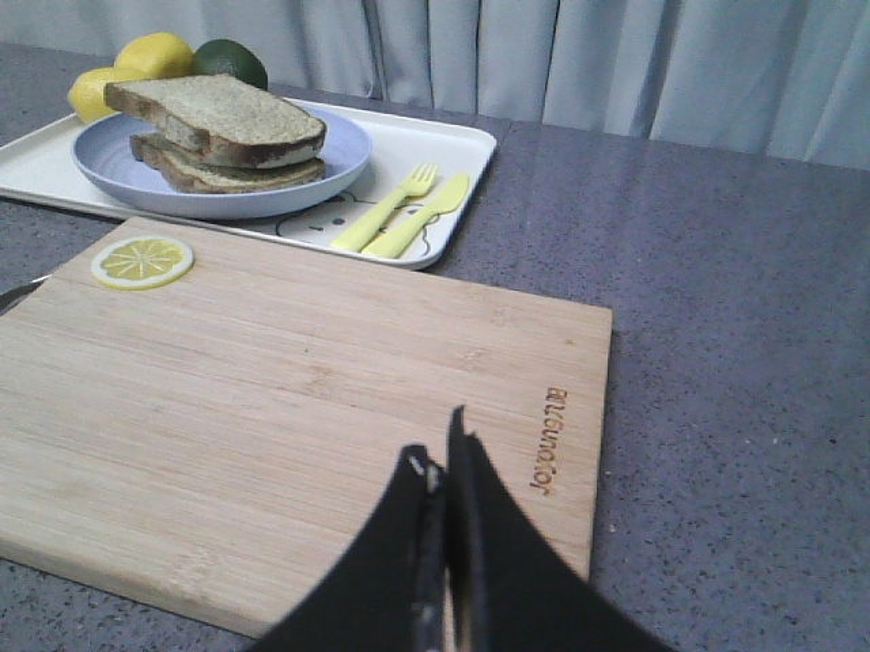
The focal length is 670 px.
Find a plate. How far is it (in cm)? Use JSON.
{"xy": [103, 159], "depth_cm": 53.0}
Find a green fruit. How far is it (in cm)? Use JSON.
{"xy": [222, 55], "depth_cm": 62.9}
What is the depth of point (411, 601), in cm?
6.9
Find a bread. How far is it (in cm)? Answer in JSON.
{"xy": [215, 116], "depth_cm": 49.1}
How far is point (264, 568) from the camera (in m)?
0.26
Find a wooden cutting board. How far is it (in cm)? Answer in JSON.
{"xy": [207, 427], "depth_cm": 31.2}
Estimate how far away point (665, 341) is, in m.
0.41
